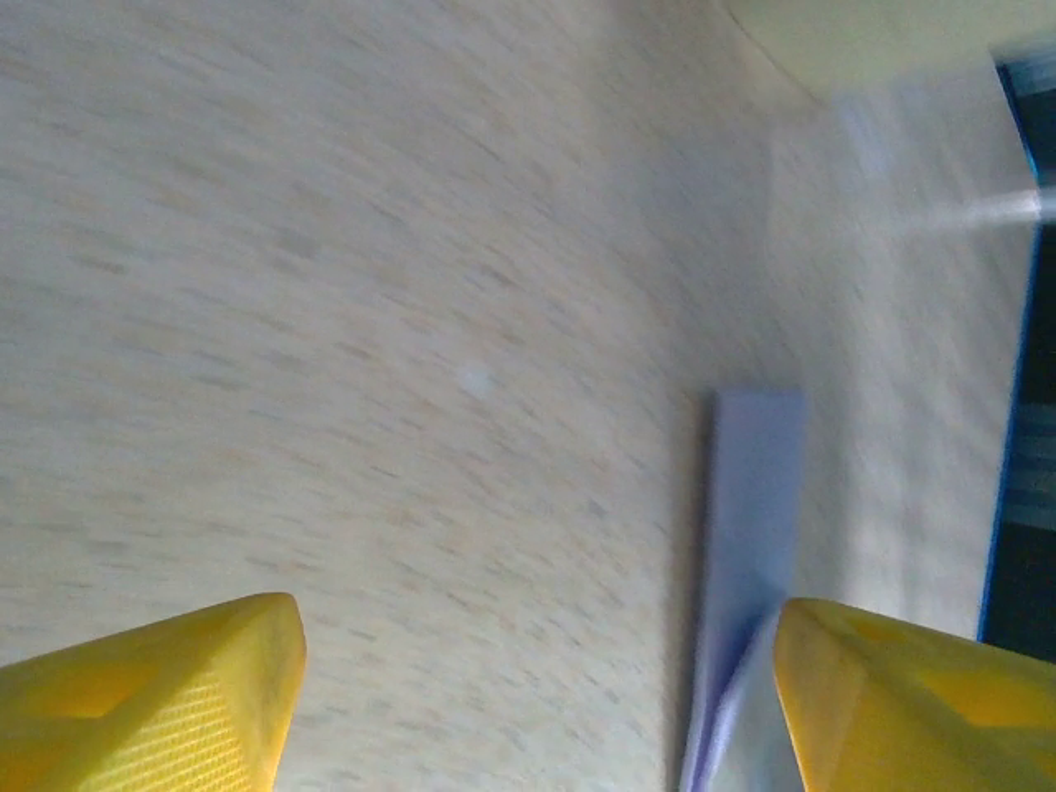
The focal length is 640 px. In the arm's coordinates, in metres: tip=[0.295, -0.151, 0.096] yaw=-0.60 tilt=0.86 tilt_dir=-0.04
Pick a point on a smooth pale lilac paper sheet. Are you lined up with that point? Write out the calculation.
Smooth pale lilac paper sheet: at (761, 424)
Going straight down, the gripper lands at: (289, 520)
Offset right in the image ≈ 0.228 m
Offset up in the image ≈ 0.007 m
Image right, in the arm's axes = (cos(yaw), sin(yaw)) = (cos(-0.60), sin(-0.60)) = (0.825, -0.565)
Image up, in the arm's axes = (-sin(yaw), cos(yaw)) = (0.565, 0.825)
Move = offset right · image right + offset up · image up = 0.228 · (0.825, -0.565) + 0.007 · (0.565, 0.825) = (0.192, -0.123) m
New position = tip + move = (0.295, -0.151) + (0.192, -0.123) = (0.487, -0.274) m
Distance to move = √(0.192² + (-0.123)²) = 0.228 m
Lined up (within 0.02 m)? 0.228 ≥ 0.02, so no
